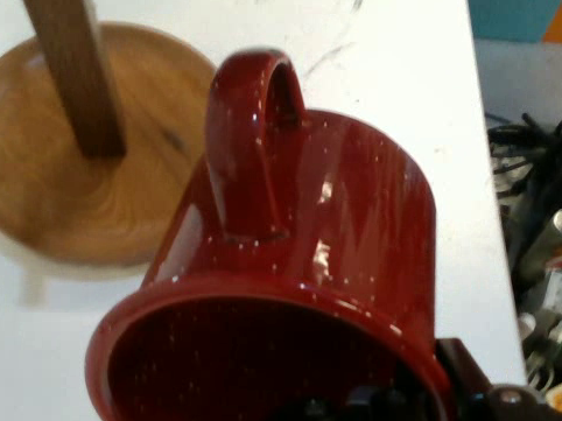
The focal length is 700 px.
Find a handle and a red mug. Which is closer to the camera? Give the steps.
Handle: at (58, 2), depth ≈ 26.9 cm
Red mug: at (286, 290), depth ≈ 14.1 cm
Compare the depths: 14.1 < 26.9
Closer: red mug
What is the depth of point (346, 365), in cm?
22.0
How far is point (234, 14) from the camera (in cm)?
43.6
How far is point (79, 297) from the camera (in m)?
0.355
